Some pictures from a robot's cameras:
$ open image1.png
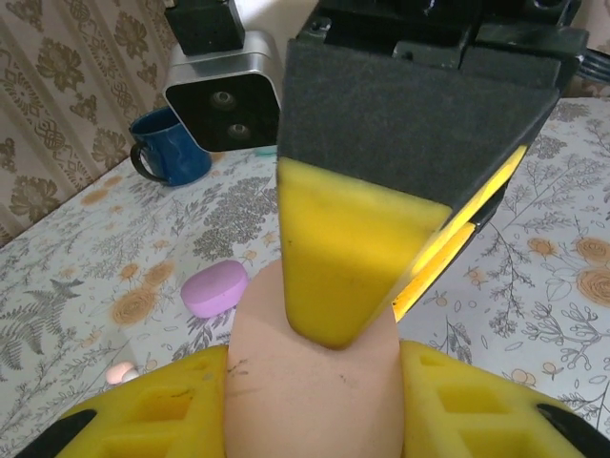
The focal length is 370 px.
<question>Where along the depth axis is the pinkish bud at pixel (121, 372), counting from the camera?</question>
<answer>11.2 inches</answer>
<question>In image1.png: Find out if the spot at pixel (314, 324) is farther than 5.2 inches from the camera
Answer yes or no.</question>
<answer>no</answer>
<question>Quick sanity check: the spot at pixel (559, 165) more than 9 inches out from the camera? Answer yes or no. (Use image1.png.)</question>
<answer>yes</answer>
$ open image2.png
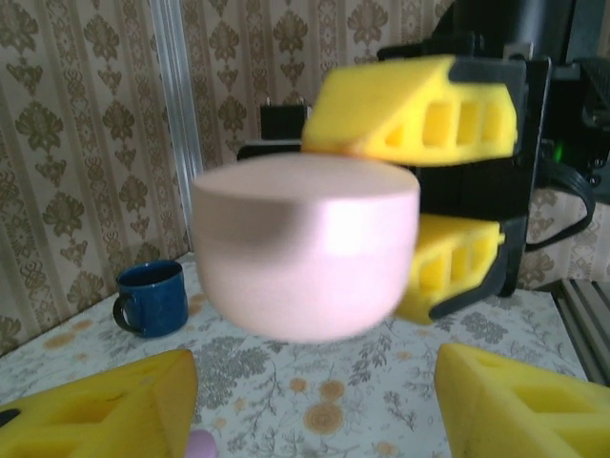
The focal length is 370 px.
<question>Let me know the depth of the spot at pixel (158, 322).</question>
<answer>20.2 inches</answer>
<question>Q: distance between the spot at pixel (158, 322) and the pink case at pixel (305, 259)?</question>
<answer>20.6 inches</answer>
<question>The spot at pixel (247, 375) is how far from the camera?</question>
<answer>17.3 inches</answer>
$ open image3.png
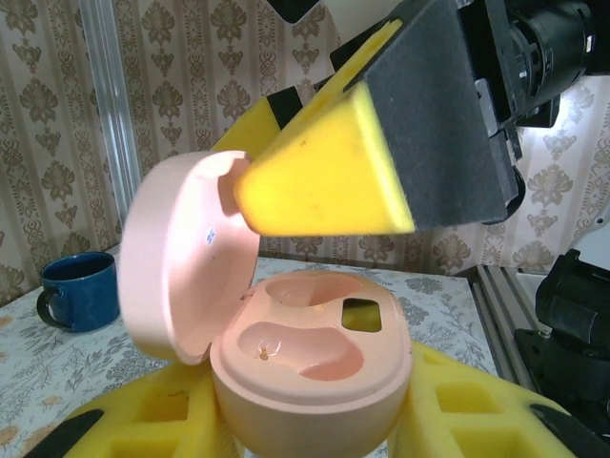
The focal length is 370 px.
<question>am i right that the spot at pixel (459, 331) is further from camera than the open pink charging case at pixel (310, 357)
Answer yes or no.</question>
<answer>yes</answer>
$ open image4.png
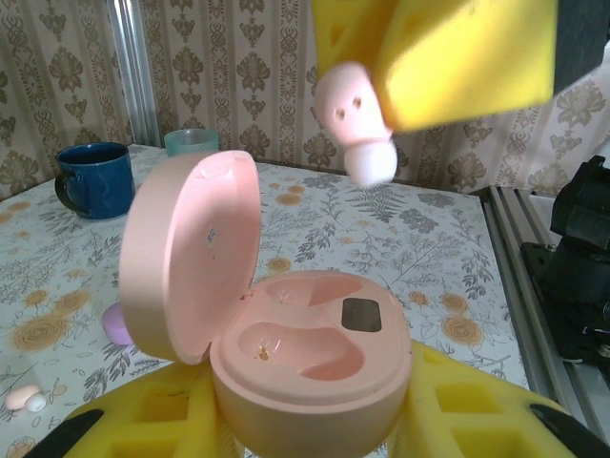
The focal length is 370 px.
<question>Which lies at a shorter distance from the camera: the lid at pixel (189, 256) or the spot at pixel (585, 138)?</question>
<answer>the lid at pixel (189, 256)</answer>
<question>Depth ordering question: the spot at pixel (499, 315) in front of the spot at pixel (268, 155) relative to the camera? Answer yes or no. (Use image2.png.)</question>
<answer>no</answer>
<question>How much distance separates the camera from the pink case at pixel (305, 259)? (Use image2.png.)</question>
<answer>2.0 inches</answer>
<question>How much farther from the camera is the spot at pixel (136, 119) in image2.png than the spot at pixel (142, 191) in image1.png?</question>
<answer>6.9 inches</answer>
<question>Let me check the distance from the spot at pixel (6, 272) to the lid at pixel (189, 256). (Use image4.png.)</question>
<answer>18.4 inches</answer>
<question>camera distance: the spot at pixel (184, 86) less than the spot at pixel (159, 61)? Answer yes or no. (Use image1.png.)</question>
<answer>yes</answer>
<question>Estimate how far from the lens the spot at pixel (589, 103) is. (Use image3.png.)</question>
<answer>22.3 inches</answer>
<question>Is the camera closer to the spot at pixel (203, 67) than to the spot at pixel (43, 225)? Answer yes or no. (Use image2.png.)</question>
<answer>no</answer>
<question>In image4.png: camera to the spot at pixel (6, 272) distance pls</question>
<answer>16.2 inches</answer>
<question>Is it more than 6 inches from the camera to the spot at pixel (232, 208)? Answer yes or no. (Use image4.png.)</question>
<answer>no</answer>
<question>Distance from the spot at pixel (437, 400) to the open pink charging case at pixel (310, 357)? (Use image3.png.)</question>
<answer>1.0 inches</answer>
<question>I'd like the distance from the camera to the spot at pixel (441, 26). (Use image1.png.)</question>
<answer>3.5 inches</answer>
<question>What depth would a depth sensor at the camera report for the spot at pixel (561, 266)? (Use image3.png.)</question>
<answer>13.9 inches</answer>
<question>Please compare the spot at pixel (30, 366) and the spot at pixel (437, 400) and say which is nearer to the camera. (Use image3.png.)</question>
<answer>the spot at pixel (437, 400)</answer>
